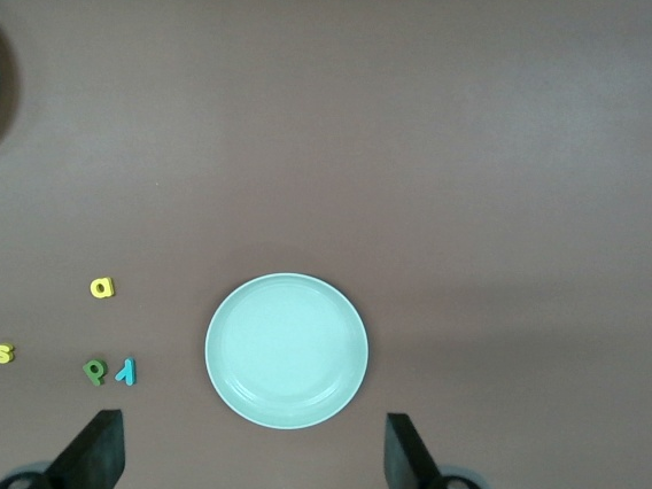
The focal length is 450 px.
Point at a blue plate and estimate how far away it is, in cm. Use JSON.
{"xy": [286, 340], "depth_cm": 55.8}
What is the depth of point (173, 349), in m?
0.570
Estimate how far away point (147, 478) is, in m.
0.598
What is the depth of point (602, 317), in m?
0.549
